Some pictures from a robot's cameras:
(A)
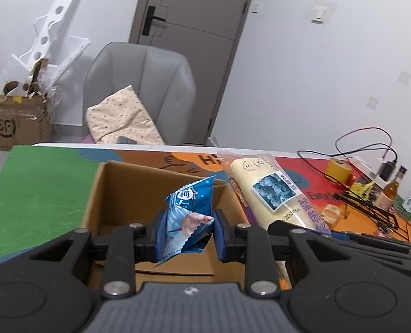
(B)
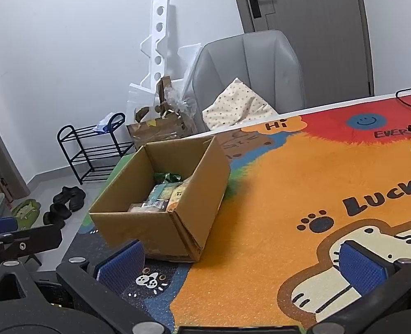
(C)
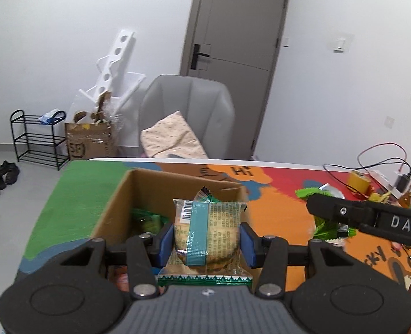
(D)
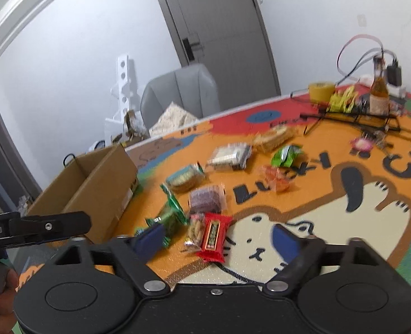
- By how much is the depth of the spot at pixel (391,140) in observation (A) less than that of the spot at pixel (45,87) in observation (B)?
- 1558 millimetres
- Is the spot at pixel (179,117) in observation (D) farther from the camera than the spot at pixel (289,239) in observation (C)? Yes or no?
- Yes
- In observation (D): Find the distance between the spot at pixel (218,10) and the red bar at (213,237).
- 2088 millimetres
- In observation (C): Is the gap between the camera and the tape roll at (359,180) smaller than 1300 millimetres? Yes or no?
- Yes
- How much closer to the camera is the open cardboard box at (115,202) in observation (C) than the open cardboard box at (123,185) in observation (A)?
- 70 millimetres
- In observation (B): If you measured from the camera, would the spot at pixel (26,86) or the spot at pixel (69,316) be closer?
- The spot at pixel (69,316)
